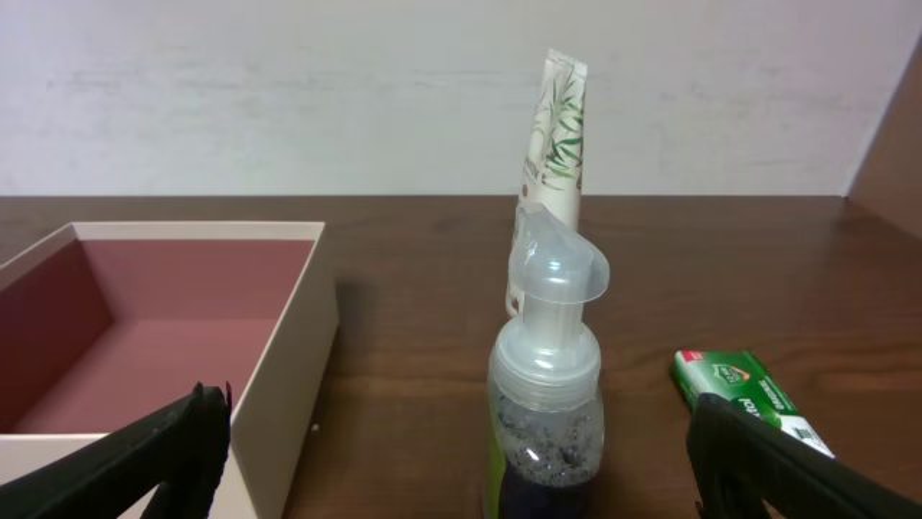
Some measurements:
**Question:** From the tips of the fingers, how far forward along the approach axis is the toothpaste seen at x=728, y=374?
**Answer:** 172 millimetres.

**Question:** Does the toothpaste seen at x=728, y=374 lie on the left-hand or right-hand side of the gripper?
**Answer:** Right.

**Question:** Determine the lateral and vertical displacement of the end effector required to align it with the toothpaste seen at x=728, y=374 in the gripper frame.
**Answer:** 175 millimetres right, 123 millimetres down.

